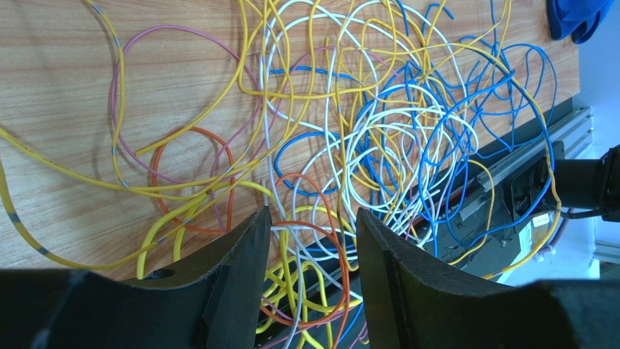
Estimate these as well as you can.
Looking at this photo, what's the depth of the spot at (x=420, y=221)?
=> 267 mm.
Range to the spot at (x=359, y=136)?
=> 202 mm.
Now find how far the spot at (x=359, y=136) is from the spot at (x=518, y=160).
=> 292 mm.
